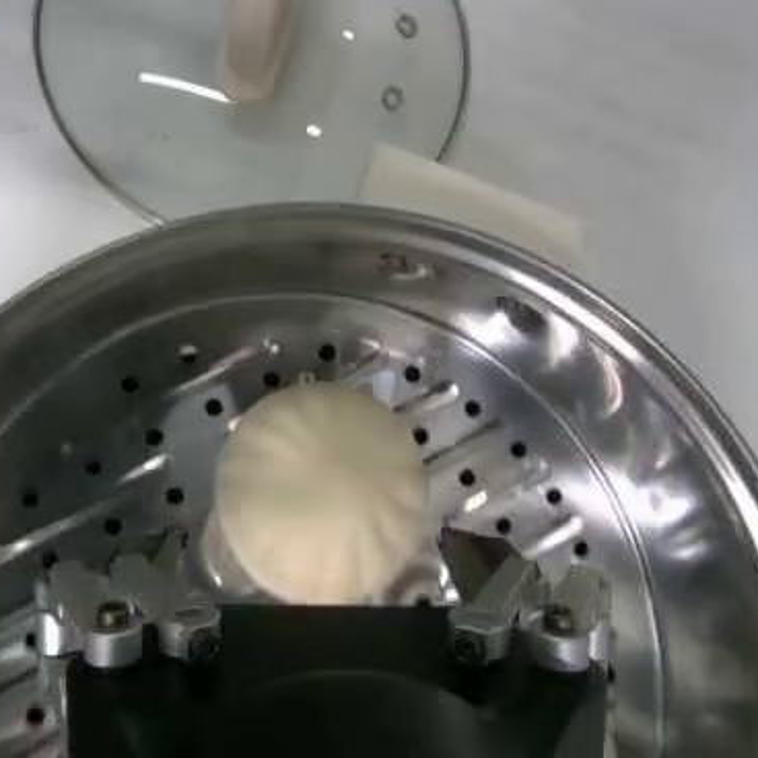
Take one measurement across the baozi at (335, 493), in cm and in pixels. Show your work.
Real size ≈ 6.9 cm
Edge pixels: (217, 493), (425, 493)
Size in the image = 425 − 217 = 208 px
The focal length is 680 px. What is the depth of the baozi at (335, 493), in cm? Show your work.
Depth = focal length × real size ÷ size in the image = 680 × 6.9 ÷ 208 = 22.6 cm
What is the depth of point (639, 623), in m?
0.252
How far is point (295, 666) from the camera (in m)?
0.147
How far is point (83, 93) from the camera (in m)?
0.422
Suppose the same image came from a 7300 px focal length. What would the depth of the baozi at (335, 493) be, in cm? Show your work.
Depth = focal length × real size ÷ size in the image = 7300 × 6.9 ÷ 208 = 242.2 cm
